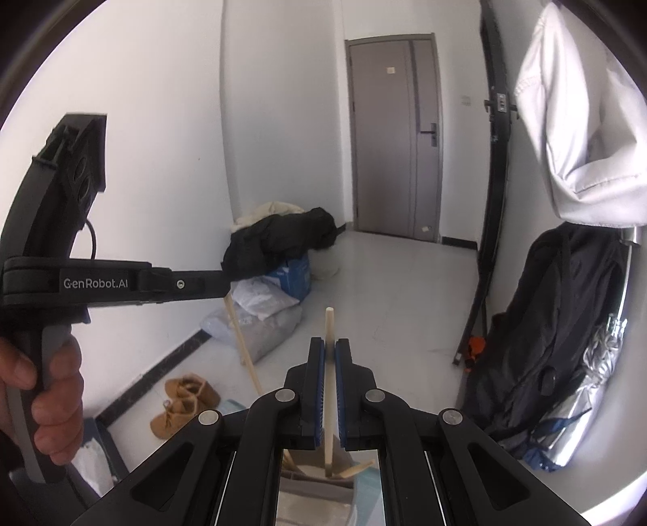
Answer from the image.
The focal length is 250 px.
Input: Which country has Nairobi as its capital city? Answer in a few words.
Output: Kenya
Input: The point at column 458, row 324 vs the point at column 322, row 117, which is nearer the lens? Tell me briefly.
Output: Going with the point at column 458, row 324.
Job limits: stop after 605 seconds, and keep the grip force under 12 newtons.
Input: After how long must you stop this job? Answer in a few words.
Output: After 605 seconds
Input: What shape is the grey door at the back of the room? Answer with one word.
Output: Rectangular
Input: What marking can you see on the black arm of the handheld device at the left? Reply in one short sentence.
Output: It has the text "GenrobotAI" printed in white letters.
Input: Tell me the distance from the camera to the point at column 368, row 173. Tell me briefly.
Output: Roughly 2.18 meters from the viewpoint.
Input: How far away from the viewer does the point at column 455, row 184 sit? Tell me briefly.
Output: Roughly 1.84 meters from the viewpoint.
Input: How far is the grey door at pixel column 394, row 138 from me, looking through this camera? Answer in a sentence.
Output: The grey door at pixel column 394, row 138 sits about 1.89 meters away.
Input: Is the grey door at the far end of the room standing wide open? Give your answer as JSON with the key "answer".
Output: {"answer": "no"}
